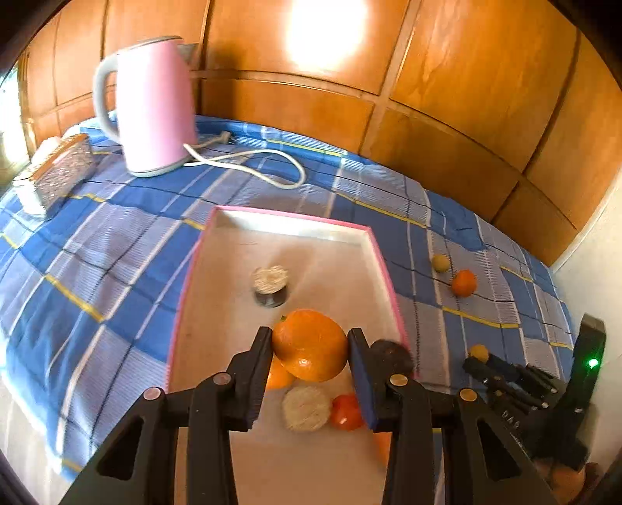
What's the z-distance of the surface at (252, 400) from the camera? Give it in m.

0.072 meters

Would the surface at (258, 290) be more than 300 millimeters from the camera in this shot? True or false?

False

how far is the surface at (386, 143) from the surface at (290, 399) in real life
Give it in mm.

478 millimeters

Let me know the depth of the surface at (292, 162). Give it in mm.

391 millimeters

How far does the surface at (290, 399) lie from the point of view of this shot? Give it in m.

0.143 meters

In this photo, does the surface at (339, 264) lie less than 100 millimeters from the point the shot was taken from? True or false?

False

